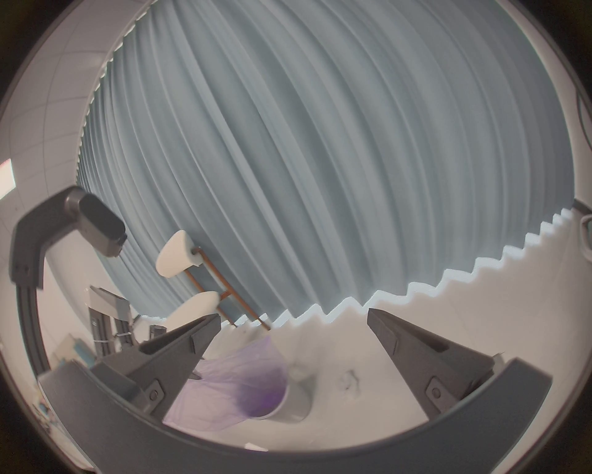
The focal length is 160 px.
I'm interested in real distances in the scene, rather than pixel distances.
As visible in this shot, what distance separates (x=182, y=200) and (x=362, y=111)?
3.147ft

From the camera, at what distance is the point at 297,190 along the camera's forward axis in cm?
65.2

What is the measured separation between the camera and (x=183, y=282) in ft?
3.54

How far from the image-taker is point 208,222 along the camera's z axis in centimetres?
77.1

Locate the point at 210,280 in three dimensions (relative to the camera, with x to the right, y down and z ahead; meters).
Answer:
(-0.554, 0.282, 0.953)

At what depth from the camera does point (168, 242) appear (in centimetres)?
73.6

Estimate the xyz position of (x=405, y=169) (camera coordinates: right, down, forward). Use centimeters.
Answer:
(39.2, -24.1, 47.3)

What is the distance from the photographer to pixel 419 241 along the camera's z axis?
57.6 cm

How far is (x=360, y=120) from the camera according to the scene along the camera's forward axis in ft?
1.42

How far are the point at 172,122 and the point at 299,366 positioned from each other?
4.392 feet

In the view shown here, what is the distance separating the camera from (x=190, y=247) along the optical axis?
659 mm

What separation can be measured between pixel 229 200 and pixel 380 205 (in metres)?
0.64

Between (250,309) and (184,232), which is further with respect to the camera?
(250,309)

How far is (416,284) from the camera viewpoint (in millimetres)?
670

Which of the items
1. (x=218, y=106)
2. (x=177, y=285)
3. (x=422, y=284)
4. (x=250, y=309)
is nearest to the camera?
(x=218, y=106)

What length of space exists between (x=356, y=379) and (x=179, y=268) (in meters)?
1.00

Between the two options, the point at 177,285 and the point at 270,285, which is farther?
the point at 177,285

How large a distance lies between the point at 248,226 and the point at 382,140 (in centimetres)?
65.2

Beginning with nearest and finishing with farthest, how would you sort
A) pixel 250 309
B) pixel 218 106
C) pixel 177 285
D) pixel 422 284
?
1. pixel 218 106
2. pixel 422 284
3. pixel 250 309
4. pixel 177 285

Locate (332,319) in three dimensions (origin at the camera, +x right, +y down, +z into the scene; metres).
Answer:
(0.198, 0.437, 0.790)

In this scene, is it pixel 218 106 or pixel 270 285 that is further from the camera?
pixel 270 285

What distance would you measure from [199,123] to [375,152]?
2.370 ft

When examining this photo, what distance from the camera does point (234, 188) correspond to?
675mm
